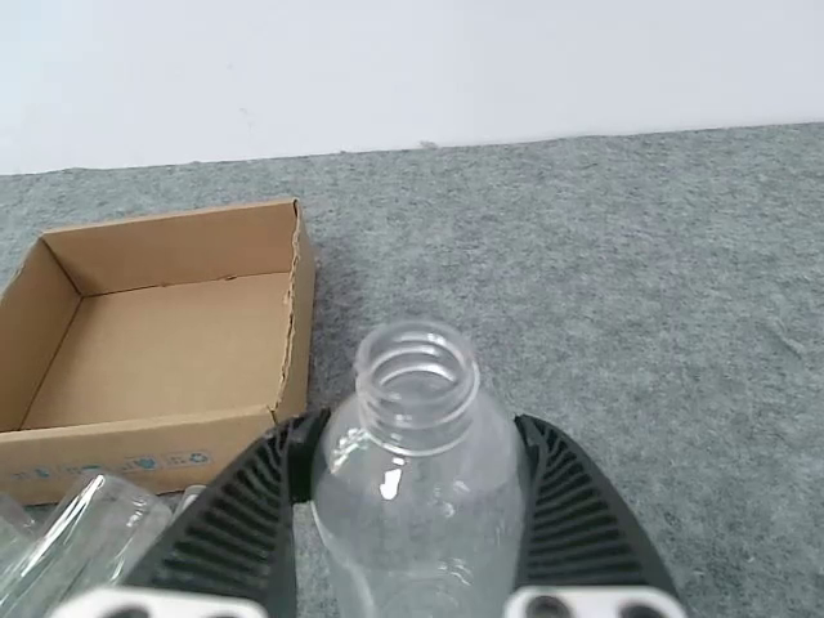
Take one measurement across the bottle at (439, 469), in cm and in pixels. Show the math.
True size ≈ 4.2 cm
Edge pixels: (313, 469), (527, 469)
Size in the image = 527 - 313 = 214 px
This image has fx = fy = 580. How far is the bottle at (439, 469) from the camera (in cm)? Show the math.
Distance from the camera = focal length · true size / size in the image = 580 · 4.2 / 214 = 11.4 cm
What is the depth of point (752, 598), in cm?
22.2
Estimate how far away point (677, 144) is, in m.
0.452
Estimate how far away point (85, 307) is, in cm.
37.5
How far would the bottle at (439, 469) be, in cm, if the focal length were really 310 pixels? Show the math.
Distance from the camera = focal length · true size / size in the image = 310 · 4.2 / 214 = 6.1 cm
